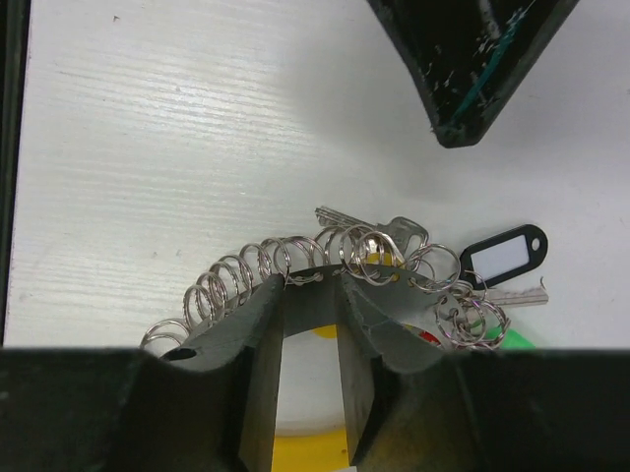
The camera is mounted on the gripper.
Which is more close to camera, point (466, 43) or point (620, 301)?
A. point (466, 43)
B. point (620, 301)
A
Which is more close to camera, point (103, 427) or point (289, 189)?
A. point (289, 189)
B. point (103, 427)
B
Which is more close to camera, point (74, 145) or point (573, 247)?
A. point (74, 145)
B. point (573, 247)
A
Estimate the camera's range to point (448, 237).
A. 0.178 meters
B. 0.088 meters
A
